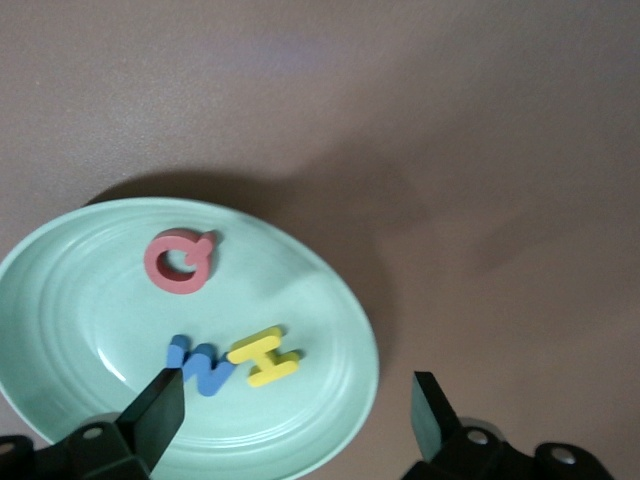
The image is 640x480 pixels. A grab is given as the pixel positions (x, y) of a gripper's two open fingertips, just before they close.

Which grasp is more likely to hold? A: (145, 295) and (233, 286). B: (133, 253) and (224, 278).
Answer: B

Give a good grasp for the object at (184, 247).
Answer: [[121, 260], [241, 265]]

